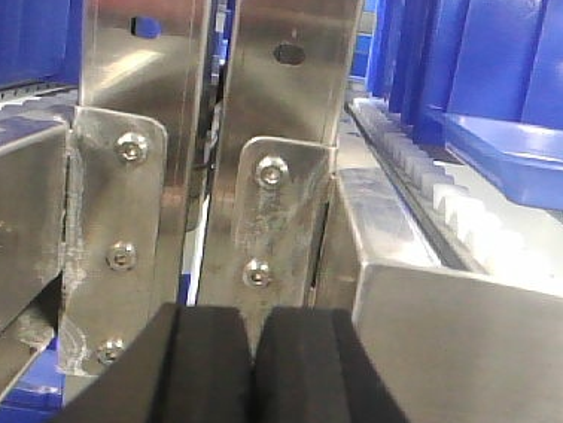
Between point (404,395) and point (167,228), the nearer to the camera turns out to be point (404,395).
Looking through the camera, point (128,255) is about 31.5 centimeters away.
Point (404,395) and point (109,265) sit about 16.6 centimeters from each other.
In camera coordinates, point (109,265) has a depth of 31.6 centimeters.
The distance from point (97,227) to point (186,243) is 3.9 centimeters.
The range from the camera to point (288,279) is 32.1 centimeters.
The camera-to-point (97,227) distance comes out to 30.7 centimeters.
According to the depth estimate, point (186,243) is 32.0 centimeters from the camera.
